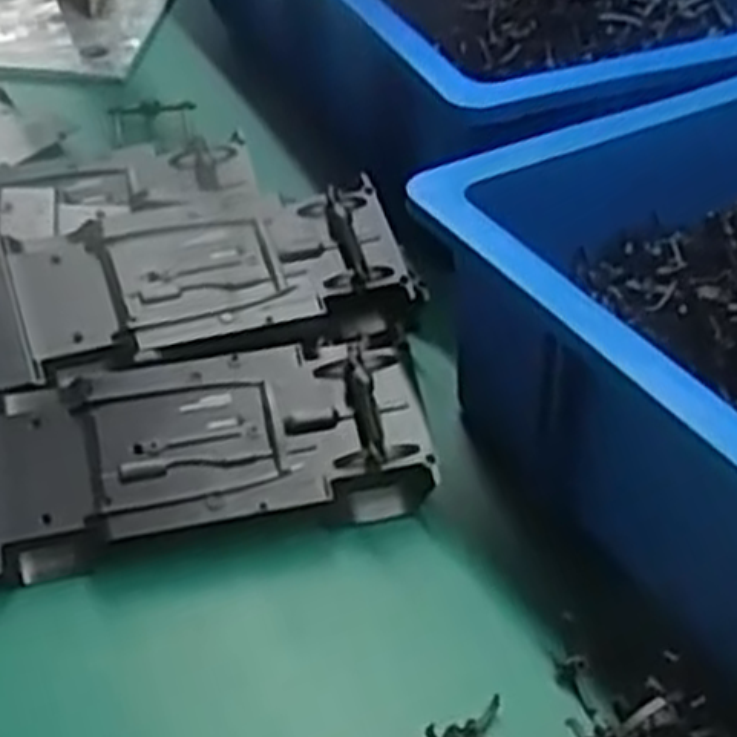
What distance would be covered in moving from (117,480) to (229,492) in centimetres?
4.3

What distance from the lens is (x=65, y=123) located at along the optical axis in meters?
0.722

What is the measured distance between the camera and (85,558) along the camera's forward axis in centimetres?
45.7

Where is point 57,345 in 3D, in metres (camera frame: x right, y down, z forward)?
(-0.131, -0.009, 0.505)

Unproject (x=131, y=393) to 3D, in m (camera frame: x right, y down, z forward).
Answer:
(-0.094, 0.010, 0.472)

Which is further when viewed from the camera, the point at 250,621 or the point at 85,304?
the point at 85,304

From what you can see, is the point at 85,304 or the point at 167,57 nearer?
the point at 85,304

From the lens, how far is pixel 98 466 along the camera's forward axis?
1.502 feet

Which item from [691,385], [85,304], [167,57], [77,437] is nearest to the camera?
[691,385]

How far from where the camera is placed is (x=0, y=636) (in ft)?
1.450

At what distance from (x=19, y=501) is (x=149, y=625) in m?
0.068

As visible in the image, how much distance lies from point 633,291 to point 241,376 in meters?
0.168

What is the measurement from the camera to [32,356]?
502mm

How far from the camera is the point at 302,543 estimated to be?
0.467 metres

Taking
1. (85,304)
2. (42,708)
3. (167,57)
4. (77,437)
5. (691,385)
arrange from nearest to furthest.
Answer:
1. (691,385)
2. (42,708)
3. (77,437)
4. (85,304)
5. (167,57)

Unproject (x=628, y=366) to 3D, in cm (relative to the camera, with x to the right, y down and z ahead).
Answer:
(8.5, 0.0, 37.7)

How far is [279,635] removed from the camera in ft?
1.435

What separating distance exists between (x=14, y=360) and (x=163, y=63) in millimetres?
365

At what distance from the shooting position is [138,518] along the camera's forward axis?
0.450 m

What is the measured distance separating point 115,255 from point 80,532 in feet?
0.442

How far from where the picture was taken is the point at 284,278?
1.770ft

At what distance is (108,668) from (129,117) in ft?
1.274

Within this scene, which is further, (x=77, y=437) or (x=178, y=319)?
(x=178, y=319)
